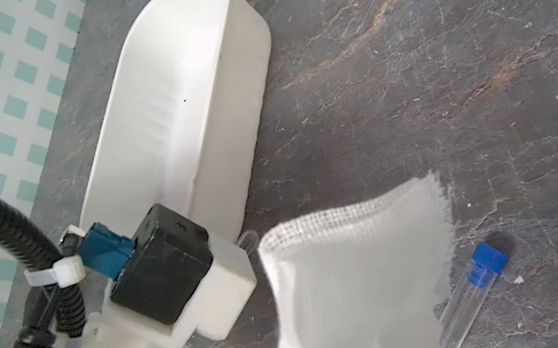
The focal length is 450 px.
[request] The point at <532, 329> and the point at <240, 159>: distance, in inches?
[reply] Just about 9.4in.
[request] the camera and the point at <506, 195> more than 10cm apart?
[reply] yes
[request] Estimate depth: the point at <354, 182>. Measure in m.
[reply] Depth: 0.313m.
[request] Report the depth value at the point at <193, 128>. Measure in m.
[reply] Somewhere near 0.476m.
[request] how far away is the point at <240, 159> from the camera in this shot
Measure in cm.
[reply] Its depth is about 37.1cm.
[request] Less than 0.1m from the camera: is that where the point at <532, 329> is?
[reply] no
